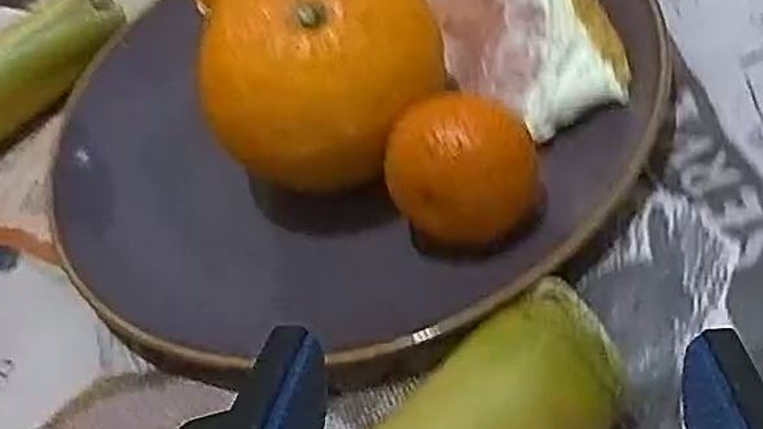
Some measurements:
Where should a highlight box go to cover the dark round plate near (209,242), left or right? left
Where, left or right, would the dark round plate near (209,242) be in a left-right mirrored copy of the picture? right
